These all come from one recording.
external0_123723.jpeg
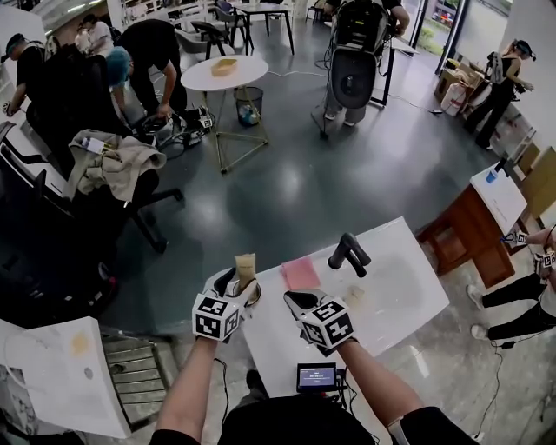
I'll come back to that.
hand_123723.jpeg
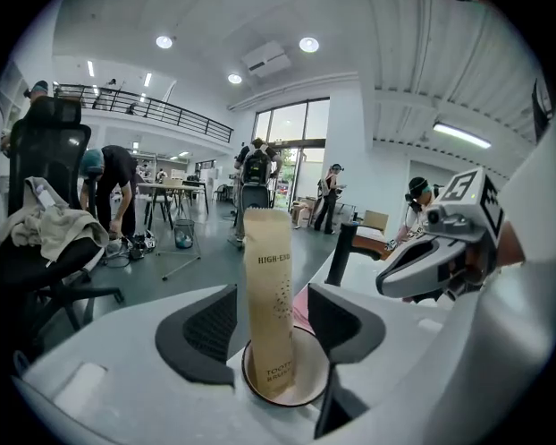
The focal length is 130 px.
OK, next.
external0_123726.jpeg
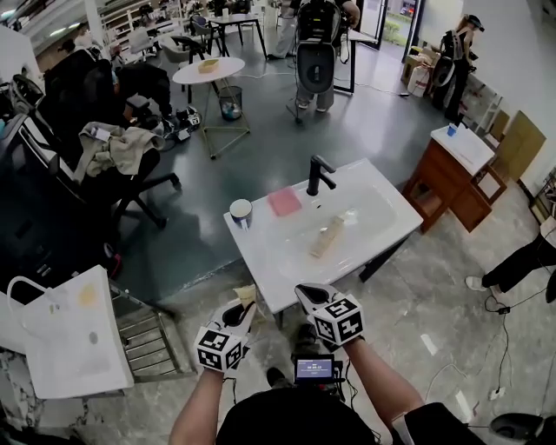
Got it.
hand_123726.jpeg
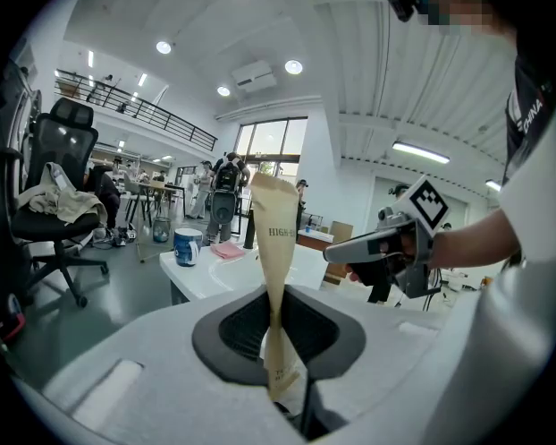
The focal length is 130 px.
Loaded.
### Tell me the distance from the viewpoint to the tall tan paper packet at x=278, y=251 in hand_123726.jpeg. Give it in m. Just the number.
0.10

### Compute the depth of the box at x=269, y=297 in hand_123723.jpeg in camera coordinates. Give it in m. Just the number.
0.10

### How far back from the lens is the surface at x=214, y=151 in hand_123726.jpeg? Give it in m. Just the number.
5.74

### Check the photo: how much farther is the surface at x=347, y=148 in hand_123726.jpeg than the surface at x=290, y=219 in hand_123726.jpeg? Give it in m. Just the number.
2.88

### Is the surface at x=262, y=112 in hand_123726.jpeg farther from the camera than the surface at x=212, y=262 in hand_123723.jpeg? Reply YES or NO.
YES

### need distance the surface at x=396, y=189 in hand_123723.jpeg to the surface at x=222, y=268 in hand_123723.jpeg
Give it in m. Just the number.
4.03

